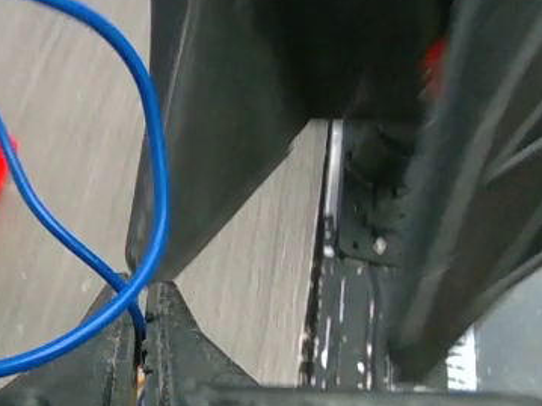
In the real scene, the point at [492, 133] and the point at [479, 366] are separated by 477mm, point to point.
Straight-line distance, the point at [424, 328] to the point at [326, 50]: 97mm.
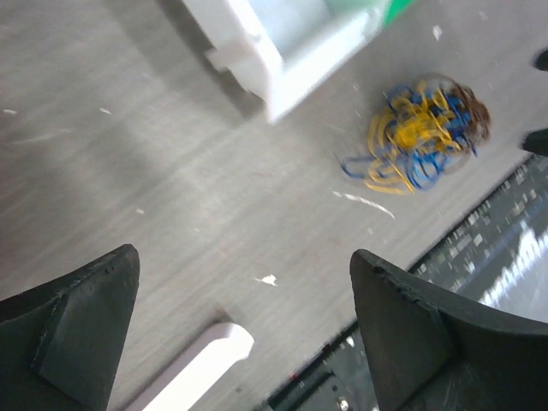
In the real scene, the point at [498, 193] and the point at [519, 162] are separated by 46mm, point to point.
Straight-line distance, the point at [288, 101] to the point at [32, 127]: 169mm.
